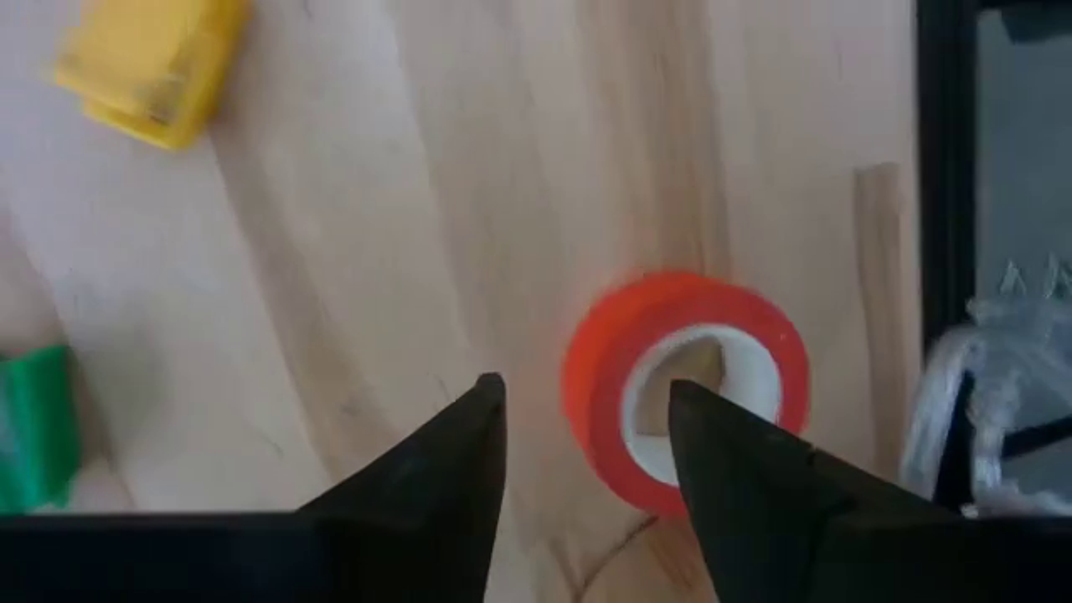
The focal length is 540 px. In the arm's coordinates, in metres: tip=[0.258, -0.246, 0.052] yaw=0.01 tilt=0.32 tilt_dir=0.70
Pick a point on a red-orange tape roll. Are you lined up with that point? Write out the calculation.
Red-orange tape roll: at (608, 372)
Going straight down, the gripper lands at: (559, 372)
Gap right in the picture ~ 0.008 m
Gap up in the picture ~ 0.003 m
Picture right, in the arm's axes = (cos(yaw), sin(yaw)) = (cos(0.01), sin(0.01)) = (1.000, 0.010)
Picture up, in the arm's axes = (-sin(yaw), cos(yaw)) = (-0.010, 1.000)
Move = gap right * picture right + gap up * picture up = 0.008 * (1.000, 0.010) + 0.003 * (-0.010, 1.000) = (0.008, 0.003) m
Target = tip + move = (0.258, -0.246) + (0.008, 0.003) = (0.266, -0.243) m
Distance to move = sqrt(0.008**2 + 0.003**2) = 0.009 m
Lined up (within 0.02 m)? 0.009 < 0.02, so yes
